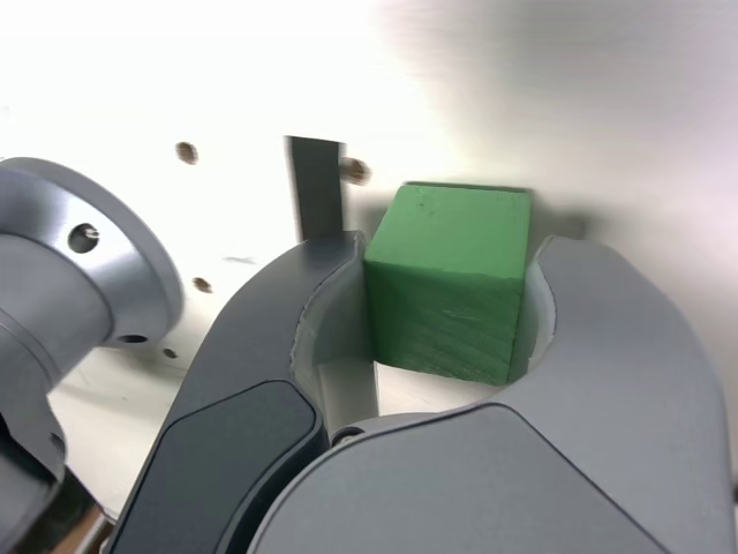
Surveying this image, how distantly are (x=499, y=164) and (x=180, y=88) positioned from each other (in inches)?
4.19

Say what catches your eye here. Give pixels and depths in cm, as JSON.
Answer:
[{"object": "green cube", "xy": [451, 284], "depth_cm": 10.9}]

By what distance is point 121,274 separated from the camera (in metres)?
0.193

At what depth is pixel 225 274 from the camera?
199mm

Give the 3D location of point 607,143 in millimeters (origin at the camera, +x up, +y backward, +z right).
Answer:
(37, -122, 66)

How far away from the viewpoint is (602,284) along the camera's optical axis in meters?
0.085

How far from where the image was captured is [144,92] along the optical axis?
6.02 inches

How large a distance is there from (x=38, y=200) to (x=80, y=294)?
4.1 cm

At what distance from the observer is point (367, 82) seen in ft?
0.427

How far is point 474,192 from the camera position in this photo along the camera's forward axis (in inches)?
5.17

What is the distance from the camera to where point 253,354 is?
80 mm

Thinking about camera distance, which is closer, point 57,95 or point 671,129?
point 671,129

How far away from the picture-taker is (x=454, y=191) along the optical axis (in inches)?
5.24

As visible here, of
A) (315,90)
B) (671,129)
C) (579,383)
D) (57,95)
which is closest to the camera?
(579,383)

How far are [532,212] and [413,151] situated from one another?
0.042 meters

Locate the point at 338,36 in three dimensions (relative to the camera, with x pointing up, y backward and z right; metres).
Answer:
(0.067, -0.124, -0.008)

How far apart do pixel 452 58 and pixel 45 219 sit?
0.168 meters

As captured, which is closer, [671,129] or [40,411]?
[671,129]
